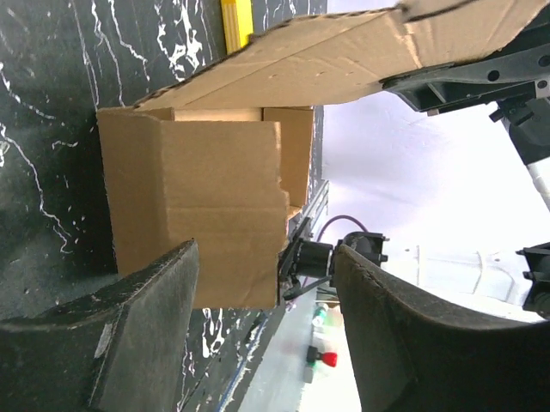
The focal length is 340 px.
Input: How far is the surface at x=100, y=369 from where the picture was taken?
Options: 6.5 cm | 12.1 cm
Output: 6.5 cm
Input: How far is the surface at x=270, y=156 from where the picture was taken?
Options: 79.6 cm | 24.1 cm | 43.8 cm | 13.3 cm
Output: 13.3 cm
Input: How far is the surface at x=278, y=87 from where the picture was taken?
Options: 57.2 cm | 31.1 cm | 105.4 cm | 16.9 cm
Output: 16.9 cm
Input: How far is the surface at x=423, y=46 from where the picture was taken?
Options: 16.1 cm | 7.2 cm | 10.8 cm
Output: 16.1 cm
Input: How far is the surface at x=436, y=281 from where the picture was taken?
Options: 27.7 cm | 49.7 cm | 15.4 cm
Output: 49.7 cm
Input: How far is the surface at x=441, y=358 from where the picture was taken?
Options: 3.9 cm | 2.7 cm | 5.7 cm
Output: 5.7 cm
